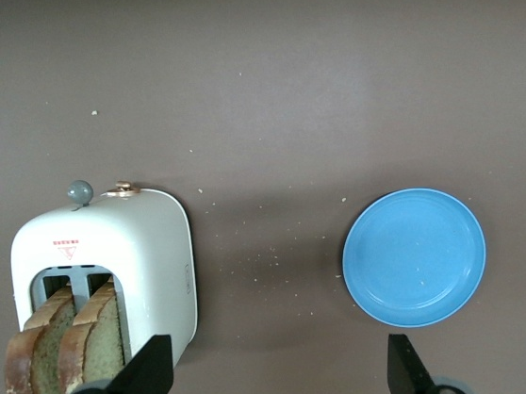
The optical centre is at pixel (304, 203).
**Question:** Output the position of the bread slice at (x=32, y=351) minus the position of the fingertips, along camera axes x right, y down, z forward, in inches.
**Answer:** -8.3, 2.3, 5.2

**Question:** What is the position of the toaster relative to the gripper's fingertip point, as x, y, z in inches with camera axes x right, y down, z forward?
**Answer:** -6.2, -1.3, 7.1

